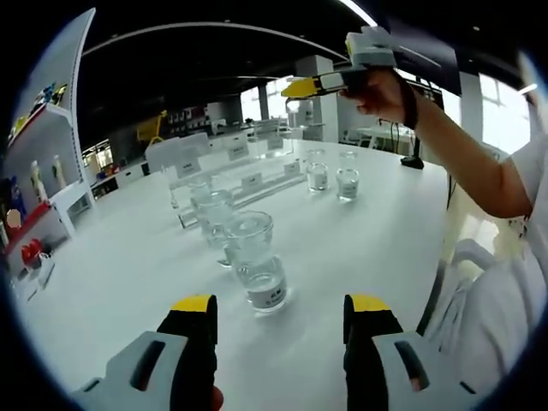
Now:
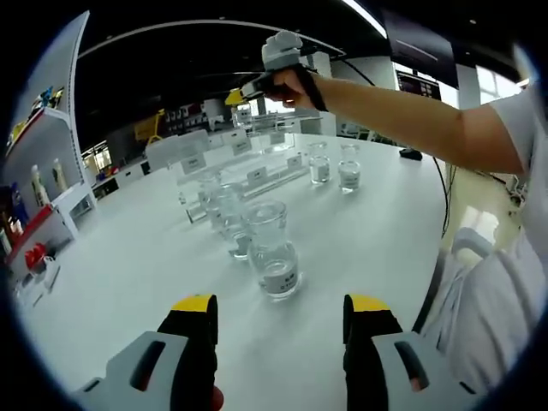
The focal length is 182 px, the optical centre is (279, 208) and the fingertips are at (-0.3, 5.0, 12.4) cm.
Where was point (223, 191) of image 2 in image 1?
[211, 198]
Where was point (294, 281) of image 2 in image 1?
[281, 296]
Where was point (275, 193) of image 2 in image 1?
[269, 201]
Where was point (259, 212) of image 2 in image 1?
[242, 224]
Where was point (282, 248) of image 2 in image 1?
[268, 262]
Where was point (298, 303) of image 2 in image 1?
[286, 319]
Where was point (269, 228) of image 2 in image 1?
[253, 241]
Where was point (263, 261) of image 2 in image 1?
[248, 275]
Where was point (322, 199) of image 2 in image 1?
[318, 208]
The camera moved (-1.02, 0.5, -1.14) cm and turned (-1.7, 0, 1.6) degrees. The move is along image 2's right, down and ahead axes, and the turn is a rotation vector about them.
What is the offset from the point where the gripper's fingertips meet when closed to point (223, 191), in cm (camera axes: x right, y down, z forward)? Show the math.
Match in image 1: (211, 198)
Lens distortion: too large to triangulate
Depth by eye ≈ 19.4 cm
Right of the camera ≈ -6.3 cm
Down from the camera ≈ -1.9 cm
Offset = (right, down, depth) - fingertips = (-6.3, -1.9, 19.4) - (-0.3, 5.0, 12.4) = (-6.0, -6.9, 7.0) cm
Between the fingers? no
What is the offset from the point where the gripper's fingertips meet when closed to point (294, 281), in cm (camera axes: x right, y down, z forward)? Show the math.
Match in image 1: (281, 296)
Lens distortion: small
With the camera's turn undone = (281, 296) rotated by (1.7, 0, -1.6) degrees = (283, 289)
Shift in x = 283 - 294 = -11 px
Pixels from centre = 283 - 279 = 4 px
Depth = (focal length · move right - pixels from centre · move ahead) / shift = (182 · (-1.02) - 4 · (-1.14)) / (-11) = (-185.64 - (-4.56)) / (-11) = -181.08 / (-11) = 16.5 cm
Right of the camera ≈ 1.4 cm
Down from the camera ≈ 7.1 cm
Offset = (right, down, depth) - fingertips = (1.4, 7.1, 16.5) - (-0.3, 5.0, 12.4) = (1.7, 2.1, 4.1) cm
Between the fingers? no
